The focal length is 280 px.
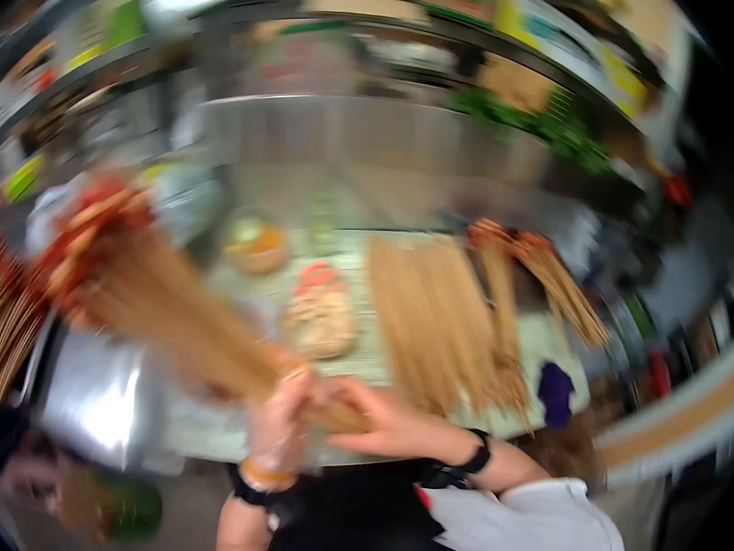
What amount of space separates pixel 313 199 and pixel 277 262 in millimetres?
164

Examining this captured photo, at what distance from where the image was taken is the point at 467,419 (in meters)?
0.449

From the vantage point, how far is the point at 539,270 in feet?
2.173

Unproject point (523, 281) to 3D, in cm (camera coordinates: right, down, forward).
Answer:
(42.3, 1.4, 67.4)

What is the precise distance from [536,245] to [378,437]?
71.7cm

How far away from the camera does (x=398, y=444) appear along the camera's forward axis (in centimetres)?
24.9

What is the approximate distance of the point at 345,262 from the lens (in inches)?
25.65

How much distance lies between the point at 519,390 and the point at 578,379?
0.192 metres

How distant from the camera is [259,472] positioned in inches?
8.46

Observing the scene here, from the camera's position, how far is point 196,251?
48.1 centimetres

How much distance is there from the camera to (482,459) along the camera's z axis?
26.3cm

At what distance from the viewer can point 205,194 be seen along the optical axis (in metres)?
0.470

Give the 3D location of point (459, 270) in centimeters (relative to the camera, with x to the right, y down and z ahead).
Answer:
(22.4, -1.2, 65.1)

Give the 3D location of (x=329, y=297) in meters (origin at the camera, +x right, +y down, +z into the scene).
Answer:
(-0.070, 0.042, 0.526)

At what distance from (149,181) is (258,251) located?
0.950 ft

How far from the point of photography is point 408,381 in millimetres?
479

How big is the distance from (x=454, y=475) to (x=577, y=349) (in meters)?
0.517
